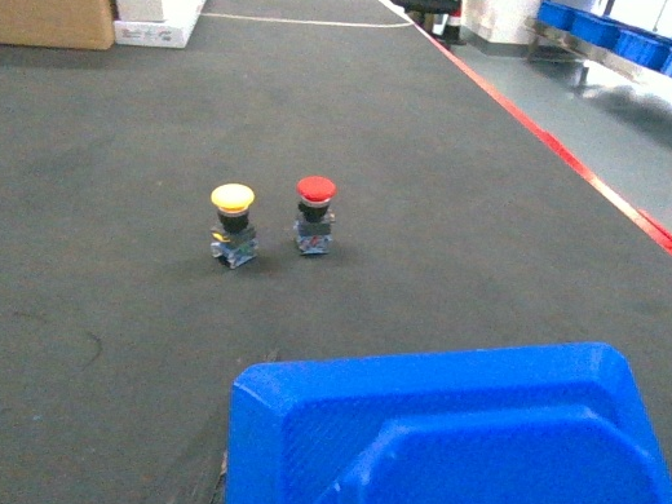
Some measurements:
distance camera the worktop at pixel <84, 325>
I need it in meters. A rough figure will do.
0.45 meters
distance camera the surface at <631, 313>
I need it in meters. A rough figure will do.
0.53 meters
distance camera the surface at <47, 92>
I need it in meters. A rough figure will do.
0.87 meters
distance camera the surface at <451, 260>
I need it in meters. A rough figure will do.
0.58 meters
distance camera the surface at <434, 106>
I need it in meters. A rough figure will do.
0.99 meters
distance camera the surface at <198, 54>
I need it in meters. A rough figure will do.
1.10 meters
